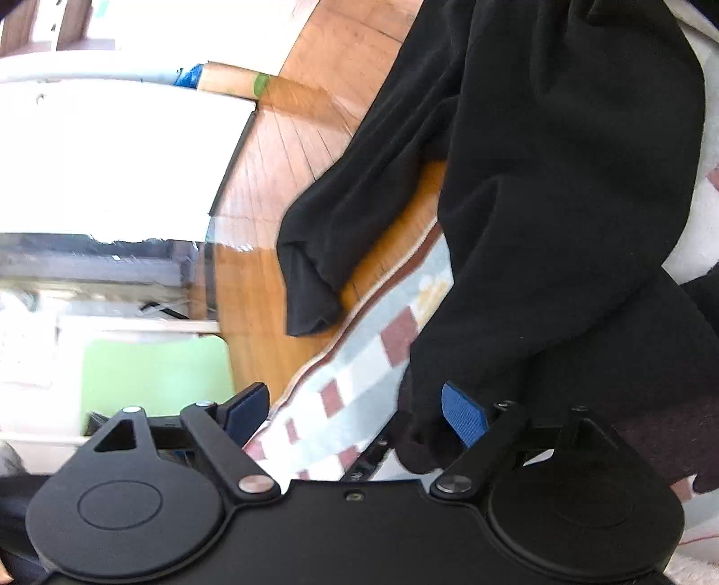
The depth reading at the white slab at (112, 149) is 110.6 cm.
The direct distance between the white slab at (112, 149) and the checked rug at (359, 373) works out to 153.6 cm.
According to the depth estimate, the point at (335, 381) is 53.7 cm from the camera.
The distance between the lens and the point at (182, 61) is 92.3 cm.
